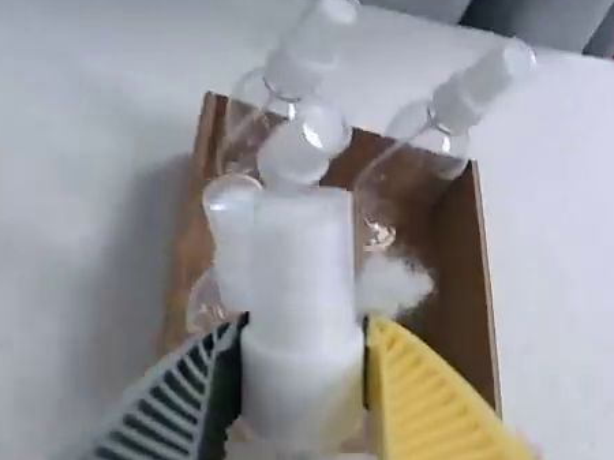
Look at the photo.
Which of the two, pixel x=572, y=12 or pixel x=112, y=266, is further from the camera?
pixel x=572, y=12
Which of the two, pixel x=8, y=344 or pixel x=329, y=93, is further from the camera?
pixel x=329, y=93
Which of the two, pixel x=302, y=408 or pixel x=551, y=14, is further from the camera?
pixel x=551, y=14
